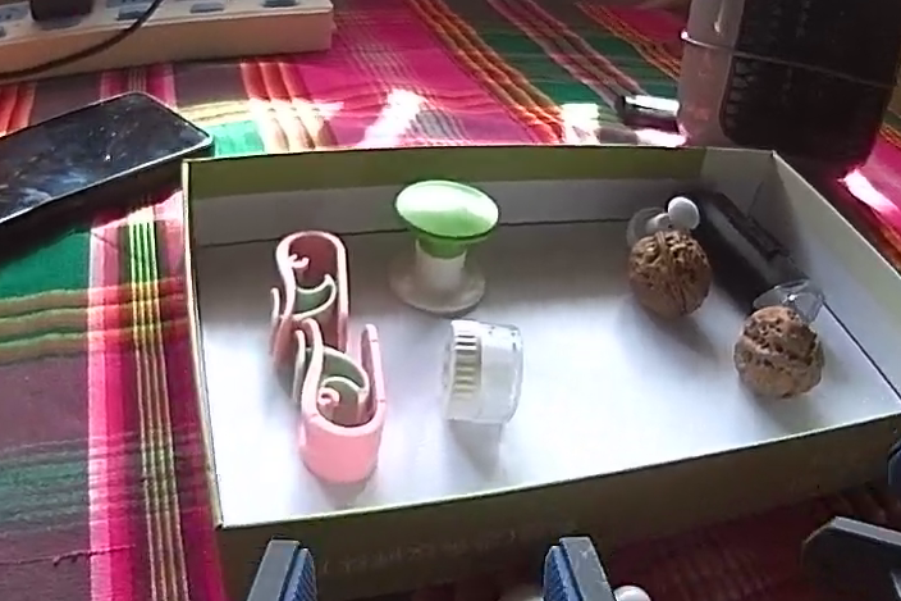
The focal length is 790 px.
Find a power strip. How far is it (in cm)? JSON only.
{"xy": [231, 33], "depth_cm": 39.6}
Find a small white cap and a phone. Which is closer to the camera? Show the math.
Small white cap: at (481, 369), depth ~ 20.5 cm
Phone: at (17, 189), depth ~ 27.0 cm
Comparison: 20.5 < 27.0
Closer to the camera: small white cap
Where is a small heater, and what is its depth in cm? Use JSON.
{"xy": [796, 54], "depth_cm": 32.4}
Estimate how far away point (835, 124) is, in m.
0.35
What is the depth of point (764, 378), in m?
0.23
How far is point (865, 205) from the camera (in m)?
0.37
